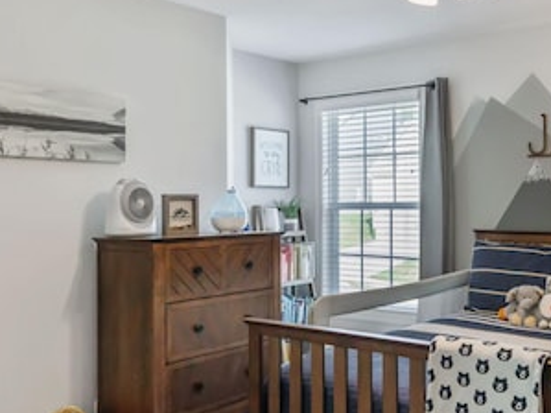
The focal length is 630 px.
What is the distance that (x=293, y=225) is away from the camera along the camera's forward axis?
456 cm

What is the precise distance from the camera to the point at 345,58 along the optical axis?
448cm

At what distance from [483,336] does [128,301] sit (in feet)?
5.22

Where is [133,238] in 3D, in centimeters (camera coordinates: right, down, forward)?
(-61, 14, 297)

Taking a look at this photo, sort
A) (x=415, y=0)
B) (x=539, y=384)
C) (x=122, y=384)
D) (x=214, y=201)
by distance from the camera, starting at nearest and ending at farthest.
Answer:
(x=539, y=384)
(x=415, y=0)
(x=122, y=384)
(x=214, y=201)

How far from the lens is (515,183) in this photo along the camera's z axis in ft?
11.8

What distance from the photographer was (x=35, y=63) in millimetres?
2956

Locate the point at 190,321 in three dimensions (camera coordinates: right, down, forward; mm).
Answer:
(-358, 512, 2949)

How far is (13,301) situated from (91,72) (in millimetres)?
1073

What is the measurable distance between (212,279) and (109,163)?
748mm

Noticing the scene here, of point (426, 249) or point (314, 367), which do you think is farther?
point (426, 249)

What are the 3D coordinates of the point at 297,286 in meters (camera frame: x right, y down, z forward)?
(0.17, 0.55, 4.40)

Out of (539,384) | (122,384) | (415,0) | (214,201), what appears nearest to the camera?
(539,384)

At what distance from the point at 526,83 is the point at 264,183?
1.91 metres

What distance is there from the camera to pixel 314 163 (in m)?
4.69

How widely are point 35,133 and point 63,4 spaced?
1.99ft

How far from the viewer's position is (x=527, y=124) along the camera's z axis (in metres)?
3.53

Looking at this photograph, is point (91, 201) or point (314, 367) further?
point (91, 201)

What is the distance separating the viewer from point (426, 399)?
1.89 m

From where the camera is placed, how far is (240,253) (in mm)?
3148

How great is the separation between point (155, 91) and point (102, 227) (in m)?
0.75

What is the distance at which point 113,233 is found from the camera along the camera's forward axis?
303cm

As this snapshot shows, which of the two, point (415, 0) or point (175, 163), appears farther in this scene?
point (175, 163)
